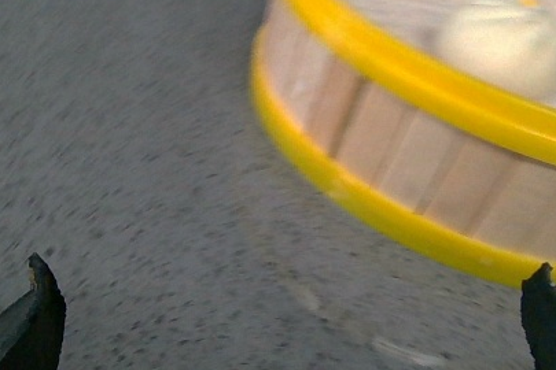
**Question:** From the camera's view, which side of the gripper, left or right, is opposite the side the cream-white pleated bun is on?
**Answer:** Left.

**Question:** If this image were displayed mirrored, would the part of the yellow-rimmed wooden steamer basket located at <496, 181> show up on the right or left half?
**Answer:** Left.

